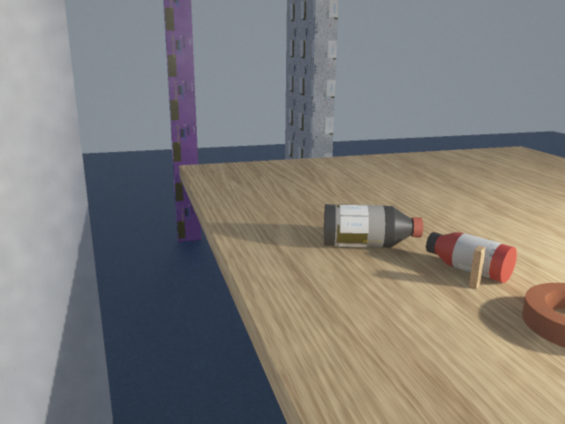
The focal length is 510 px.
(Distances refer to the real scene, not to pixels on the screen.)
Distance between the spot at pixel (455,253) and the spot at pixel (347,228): 150 millimetres
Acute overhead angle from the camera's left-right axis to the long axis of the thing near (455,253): 44 deg
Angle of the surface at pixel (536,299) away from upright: 90 deg
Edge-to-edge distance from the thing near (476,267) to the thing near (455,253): 4 millimetres
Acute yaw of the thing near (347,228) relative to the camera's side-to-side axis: 3 deg
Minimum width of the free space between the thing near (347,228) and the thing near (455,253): 22 millimetres
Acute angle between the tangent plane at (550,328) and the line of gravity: 0 deg
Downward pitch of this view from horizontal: 18 deg
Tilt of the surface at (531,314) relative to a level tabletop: 89 deg
